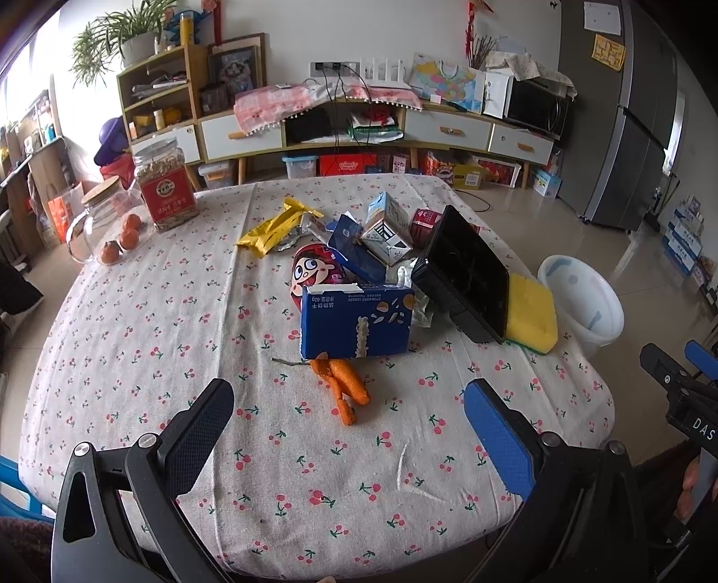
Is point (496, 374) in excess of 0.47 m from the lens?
No.

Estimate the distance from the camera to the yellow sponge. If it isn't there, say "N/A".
~0.234 m.

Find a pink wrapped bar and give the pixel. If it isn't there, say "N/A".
N/A

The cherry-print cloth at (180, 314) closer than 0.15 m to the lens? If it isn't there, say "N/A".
No.

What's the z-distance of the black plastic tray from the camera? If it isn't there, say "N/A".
~0.228 m.

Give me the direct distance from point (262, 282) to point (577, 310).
~0.556 m.

